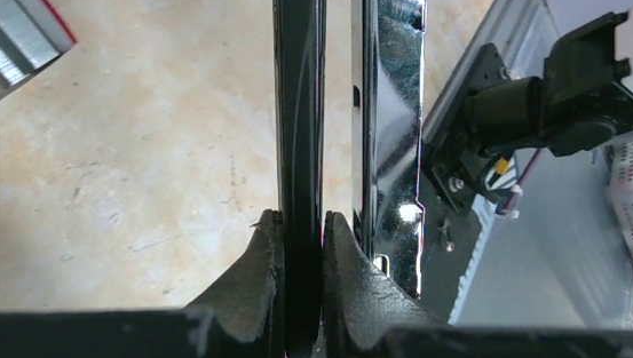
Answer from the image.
Locate the stapler with one point.
298,57
Any idea how far pixel 254,169 is from pixel 268,22, in cm?
9.5
please estimate depth for the staples
Use cm.
19.1
